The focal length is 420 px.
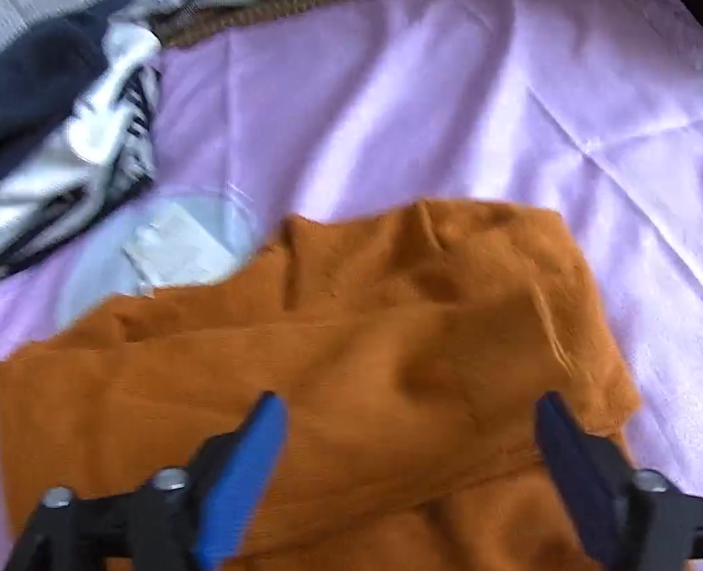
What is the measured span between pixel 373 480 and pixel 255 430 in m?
0.071

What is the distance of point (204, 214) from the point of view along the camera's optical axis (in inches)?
10.69

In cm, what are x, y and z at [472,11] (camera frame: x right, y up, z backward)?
(12.1, 30.1, -37.8)

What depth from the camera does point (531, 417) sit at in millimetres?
149

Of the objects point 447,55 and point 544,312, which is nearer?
point 544,312

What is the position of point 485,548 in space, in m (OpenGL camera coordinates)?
(0.046, -0.096, -0.127)

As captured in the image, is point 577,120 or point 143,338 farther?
point 577,120

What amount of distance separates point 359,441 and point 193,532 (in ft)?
0.322

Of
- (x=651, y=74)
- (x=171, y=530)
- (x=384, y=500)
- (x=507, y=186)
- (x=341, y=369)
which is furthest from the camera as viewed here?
(x=651, y=74)

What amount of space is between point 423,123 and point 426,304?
162 millimetres

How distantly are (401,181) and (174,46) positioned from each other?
0.373 metres

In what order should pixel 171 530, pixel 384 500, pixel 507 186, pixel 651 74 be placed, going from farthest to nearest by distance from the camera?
pixel 651 74, pixel 507 186, pixel 384 500, pixel 171 530

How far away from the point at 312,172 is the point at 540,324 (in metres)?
0.173

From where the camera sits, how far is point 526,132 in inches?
10.88

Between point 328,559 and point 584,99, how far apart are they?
0.368 metres

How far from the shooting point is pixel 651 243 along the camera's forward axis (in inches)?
8.12

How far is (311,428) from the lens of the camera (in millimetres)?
162

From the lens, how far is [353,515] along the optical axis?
0.142m

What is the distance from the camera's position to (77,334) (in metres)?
0.209

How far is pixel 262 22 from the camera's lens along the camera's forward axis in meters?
0.438

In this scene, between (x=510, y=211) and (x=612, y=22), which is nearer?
(x=510, y=211)

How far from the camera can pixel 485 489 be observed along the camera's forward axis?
139mm

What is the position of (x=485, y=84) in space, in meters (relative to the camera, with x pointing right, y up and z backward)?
(0.103, 0.163, -0.301)
